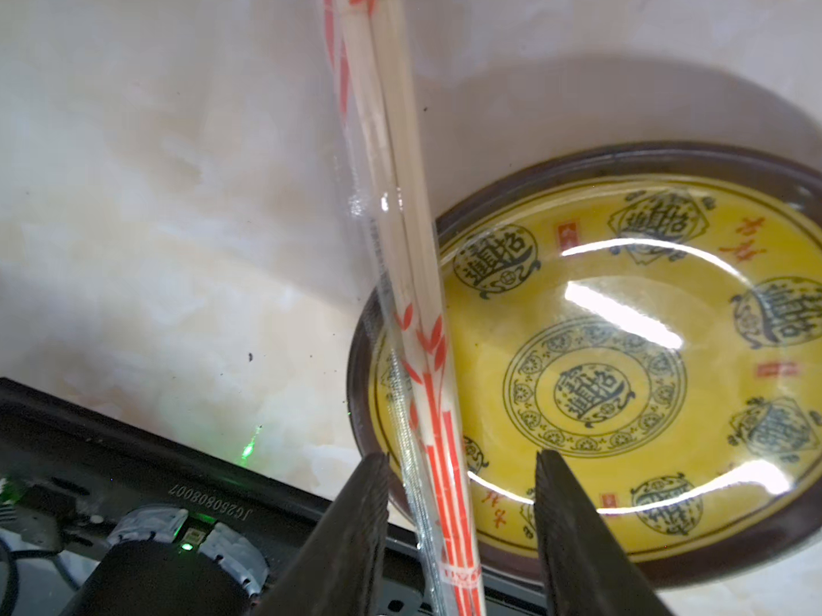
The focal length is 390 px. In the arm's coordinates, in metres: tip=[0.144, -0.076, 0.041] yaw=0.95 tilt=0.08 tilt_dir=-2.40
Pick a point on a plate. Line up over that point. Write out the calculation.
Plate: at (695, 328)
Where the gripper would land: (459, 437)
Error right in the picture ≈ 0.064 m
Error up in the picture ≈ 0.024 m
Picture right, in the arm's axes = (cos(yaw), sin(yaw)) = (cos(0.95), sin(0.95)) = (0.582, 0.813)
Picture up, in the arm's axes = (-sin(yaw), cos(yaw)) = (-0.813, 0.582)
Move = error right × picture right + error up × picture up = 0.064 × (0.582, 0.813) + 0.024 × (-0.813, 0.582) = (0.018, 0.066) m
New position = tip + move = (0.144, -0.076) + (0.018, 0.066) = (0.162, -0.010) m
Distance to move = √(0.018² + 0.066²) = 0.068 m
Lined up before the move (within 0.02 m)? 0.068 ≥ 0.02, so no
